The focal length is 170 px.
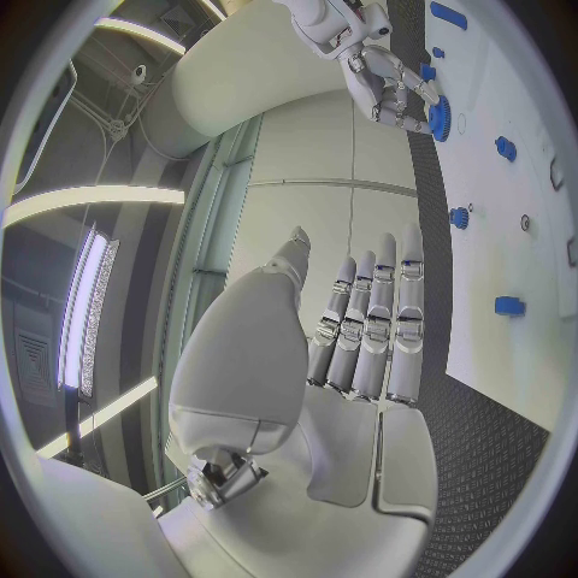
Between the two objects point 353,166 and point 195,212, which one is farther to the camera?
point 195,212

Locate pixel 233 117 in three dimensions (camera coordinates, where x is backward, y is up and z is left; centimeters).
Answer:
(-99.9, 115.4, 47.5)

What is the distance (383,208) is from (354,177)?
0.756 feet

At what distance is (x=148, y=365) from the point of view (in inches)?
49.41

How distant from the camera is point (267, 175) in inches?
40.34

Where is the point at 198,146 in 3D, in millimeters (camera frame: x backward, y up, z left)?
(-1226, 1167, 925)

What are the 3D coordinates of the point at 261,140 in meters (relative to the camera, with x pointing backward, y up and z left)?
(-1.065, 0.960, 0.228)

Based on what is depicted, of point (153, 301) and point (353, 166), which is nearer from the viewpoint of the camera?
point (353, 166)

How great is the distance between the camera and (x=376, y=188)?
0.81m

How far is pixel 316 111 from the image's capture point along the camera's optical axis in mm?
941

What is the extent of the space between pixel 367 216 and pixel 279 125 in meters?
0.90

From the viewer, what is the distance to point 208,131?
3.564 feet

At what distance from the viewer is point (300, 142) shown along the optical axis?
963 mm

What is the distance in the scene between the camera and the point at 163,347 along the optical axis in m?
1.34

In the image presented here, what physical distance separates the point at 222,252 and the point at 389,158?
4.947 ft

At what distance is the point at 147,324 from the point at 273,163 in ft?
5.61

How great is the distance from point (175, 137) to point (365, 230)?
5.641 ft

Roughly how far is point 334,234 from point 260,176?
0.63 m

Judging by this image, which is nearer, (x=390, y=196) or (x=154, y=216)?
(x=390, y=196)

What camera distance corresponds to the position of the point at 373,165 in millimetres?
812

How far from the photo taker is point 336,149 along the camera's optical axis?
88.5 cm
